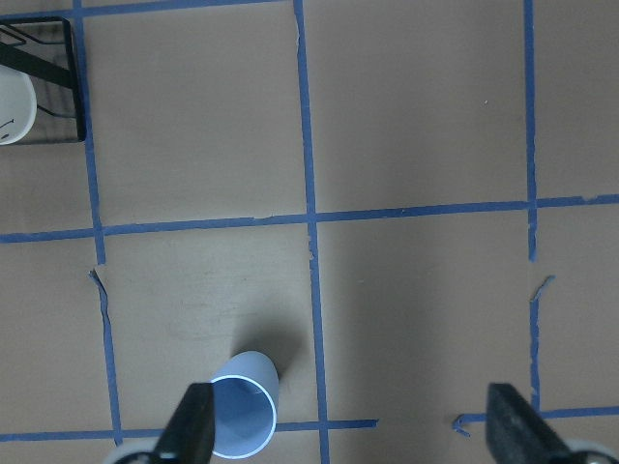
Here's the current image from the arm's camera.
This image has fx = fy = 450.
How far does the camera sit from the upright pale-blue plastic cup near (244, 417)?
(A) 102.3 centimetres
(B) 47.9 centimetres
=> (B) 47.9 centimetres
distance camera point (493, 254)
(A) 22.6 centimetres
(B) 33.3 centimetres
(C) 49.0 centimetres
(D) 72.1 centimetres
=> (C) 49.0 centimetres
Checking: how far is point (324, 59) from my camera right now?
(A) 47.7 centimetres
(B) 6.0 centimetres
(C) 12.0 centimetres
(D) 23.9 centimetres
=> (A) 47.7 centimetres
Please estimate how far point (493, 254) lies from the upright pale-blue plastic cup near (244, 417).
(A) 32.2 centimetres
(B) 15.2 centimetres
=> (A) 32.2 centimetres
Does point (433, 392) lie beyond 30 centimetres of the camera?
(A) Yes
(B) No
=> (A) Yes
